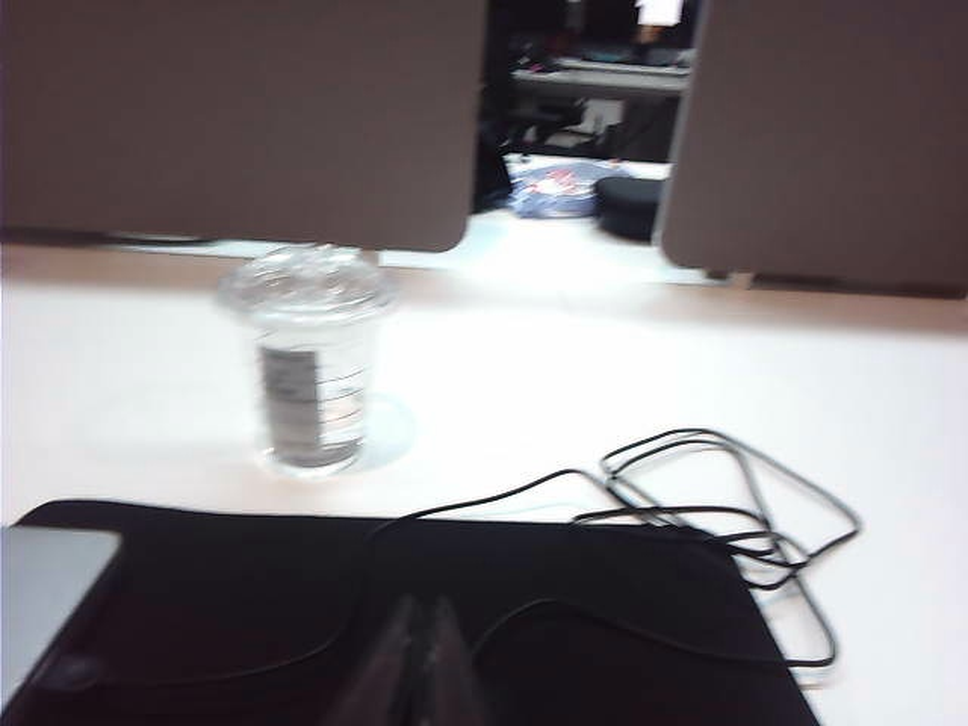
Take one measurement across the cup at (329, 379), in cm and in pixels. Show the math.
True size ≈ 12.8 cm
Edge pixels: (291, 247), (353, 459)
Size in pixels = √((353 − 291)² + (459 − 247)²) = 221 px
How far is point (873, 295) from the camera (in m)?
0.798
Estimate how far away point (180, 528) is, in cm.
33.9
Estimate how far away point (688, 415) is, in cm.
50.4
